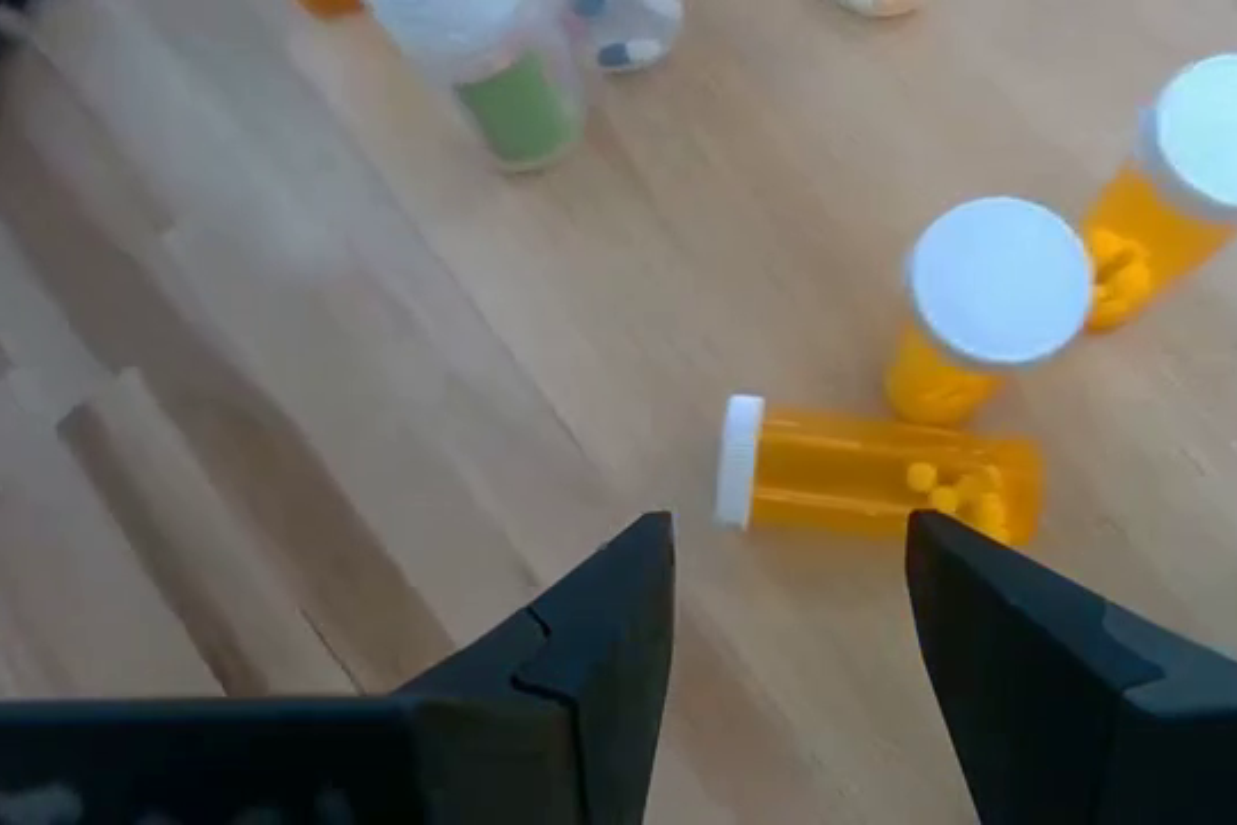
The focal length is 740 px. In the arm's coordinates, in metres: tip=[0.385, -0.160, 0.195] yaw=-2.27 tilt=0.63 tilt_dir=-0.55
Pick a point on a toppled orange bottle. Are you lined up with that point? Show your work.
Toppled orange bottle: pixel (876, 480)
Spot straight below the gripper: (806, 563)
Gap right in the image ≈ 0.015 m
Gap up in the image ≈ 0.015 m
Image right, in the arm's axes = (cos(yaw), sin(yaw)) = (cos(-2.27), sin(-2.27)) = (-0.644, -0.765)
Image up, in the arm's axes = (-sin(yaw), cos(yaw)) = (0.765, -0.644)
Move = gap right × image right + gap up × image up = 0.015 × (-0.644, -0.765) + 0.015 × (0.765, -0.644) = (0.002, -0.021) m
Goal = tip + move = (0.385, -0.160) + (0.002, -0.021) = (0.387, -0.181) m
Length of the move = √(0.002² + (-0.021)²) = 0.021 m
Lined up (within 0.02 m)? 0.021 ≥ 0.02, so no
